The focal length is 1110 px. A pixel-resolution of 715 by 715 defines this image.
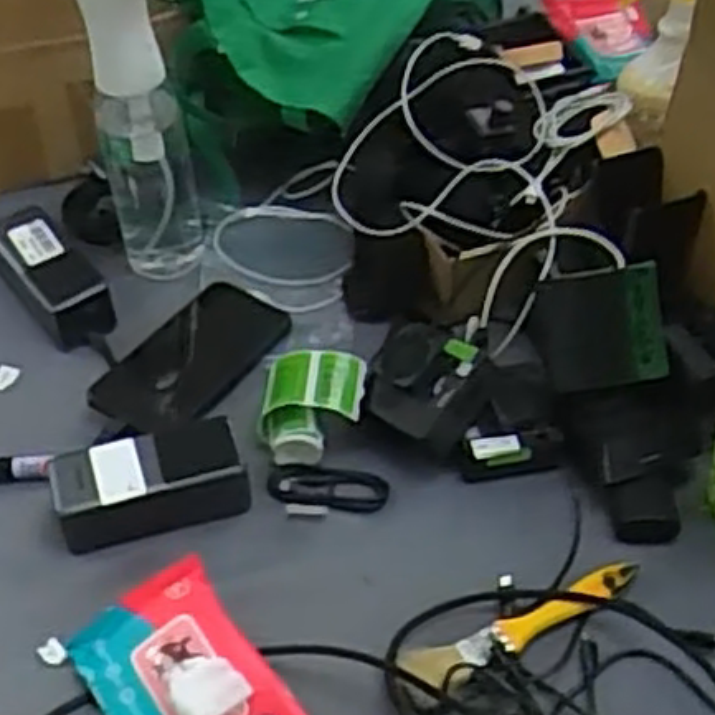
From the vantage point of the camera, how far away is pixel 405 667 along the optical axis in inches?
25.43

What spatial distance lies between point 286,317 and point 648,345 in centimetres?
28.6

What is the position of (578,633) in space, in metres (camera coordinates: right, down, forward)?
(0.136, 0.171, 0.687)

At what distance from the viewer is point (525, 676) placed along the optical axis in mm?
665

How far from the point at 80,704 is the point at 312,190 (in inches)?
18.86

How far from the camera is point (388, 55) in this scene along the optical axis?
903 mm

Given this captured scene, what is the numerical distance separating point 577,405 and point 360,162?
288 millimetres

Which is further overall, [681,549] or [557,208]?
[557,208]

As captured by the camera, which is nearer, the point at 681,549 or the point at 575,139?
the point at 681,549

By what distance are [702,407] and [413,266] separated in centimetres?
24.5

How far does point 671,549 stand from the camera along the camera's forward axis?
74.1 centimetres

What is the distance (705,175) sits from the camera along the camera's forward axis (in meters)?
0.781

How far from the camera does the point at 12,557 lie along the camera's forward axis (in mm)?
746

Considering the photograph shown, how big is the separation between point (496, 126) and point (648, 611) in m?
0.383

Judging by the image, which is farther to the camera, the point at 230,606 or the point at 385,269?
the point at 385,269

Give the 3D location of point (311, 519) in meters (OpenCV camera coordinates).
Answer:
(-0.032, 0.111, 0.753)

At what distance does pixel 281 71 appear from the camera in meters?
0.930

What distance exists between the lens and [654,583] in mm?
730

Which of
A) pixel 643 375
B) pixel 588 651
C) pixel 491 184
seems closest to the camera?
pixel 588 651

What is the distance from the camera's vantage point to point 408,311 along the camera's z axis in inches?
33.80

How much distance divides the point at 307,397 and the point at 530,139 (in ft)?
0.973

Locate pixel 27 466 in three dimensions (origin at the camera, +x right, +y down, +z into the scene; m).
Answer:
(-0.235, 0.077, 0.773)

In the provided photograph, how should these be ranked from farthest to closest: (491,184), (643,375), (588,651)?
(491,184) → (643,375) → (588,651)
